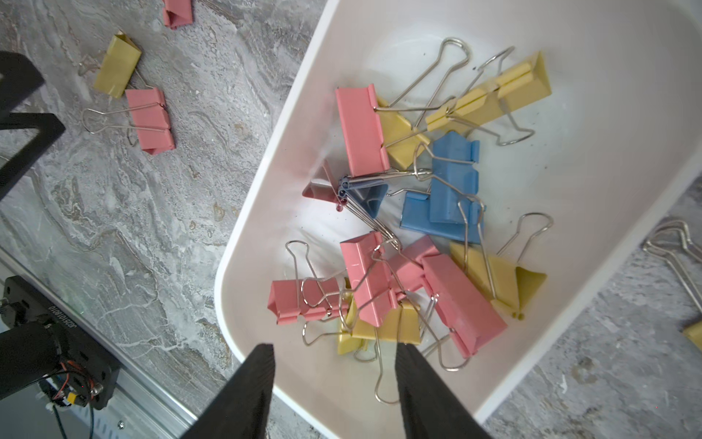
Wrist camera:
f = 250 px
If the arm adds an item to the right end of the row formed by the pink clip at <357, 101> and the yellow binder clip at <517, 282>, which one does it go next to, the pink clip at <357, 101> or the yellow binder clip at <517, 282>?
the yellow binder clip
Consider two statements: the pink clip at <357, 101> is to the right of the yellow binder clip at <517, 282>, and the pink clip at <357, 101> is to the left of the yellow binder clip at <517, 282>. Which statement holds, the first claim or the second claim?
the second claim
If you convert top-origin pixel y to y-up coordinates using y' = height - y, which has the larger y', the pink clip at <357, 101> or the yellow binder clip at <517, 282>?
the pink clip
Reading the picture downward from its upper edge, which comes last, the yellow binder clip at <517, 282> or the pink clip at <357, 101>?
the yellow binder clip
